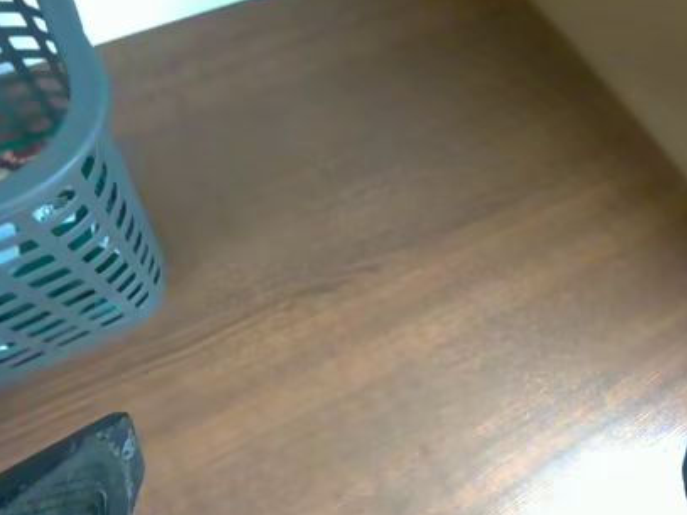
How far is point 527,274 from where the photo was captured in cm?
55.5

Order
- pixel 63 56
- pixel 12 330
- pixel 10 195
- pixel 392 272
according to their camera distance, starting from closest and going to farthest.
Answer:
1. pixel 10 195
2. pixel 63 56
3. pixel 12 330
4. pixel 392 272

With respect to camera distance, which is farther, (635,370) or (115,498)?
(635,370)

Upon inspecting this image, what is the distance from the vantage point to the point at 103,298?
1.467ft

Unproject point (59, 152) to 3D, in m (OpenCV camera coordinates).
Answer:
(-0.141, -0.053, 0.292)

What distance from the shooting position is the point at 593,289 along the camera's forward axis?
54.5cm

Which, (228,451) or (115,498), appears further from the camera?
(228,451)

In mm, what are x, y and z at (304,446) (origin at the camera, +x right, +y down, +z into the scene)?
(-32, 166, 495)

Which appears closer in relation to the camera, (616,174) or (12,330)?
(12,330)

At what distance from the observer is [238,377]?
1.717 ft

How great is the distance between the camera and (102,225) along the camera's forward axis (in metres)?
0.380

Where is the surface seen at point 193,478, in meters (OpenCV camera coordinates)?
(-0.125, 0.188, 0.489)

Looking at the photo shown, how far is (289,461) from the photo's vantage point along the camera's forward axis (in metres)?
0.491

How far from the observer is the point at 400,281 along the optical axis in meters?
0.558

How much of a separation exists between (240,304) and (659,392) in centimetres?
41.6

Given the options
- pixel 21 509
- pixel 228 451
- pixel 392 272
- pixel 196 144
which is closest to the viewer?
pixel 21 509

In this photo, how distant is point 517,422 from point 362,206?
0.270m

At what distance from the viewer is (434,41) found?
698 millimetres

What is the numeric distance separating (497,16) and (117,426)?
75.7 cm

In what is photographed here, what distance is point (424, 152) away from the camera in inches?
24.54

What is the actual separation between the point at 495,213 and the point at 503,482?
0.272m

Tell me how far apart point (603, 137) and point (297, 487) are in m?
0.512

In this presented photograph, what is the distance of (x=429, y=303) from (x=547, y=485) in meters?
0.198
